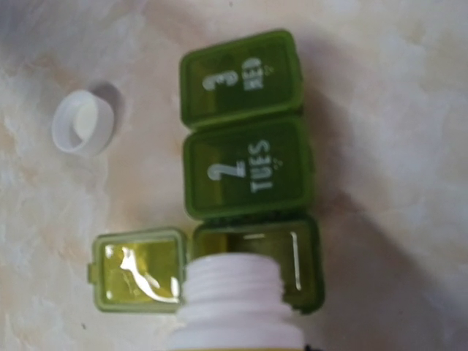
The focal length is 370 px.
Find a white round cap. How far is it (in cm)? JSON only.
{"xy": [83, 117], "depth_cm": 17.0}
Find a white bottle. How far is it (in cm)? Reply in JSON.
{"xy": [235, 310], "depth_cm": 7.7}
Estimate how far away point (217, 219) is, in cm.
11.3
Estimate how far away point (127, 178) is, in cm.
15.7
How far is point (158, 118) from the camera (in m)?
0.156
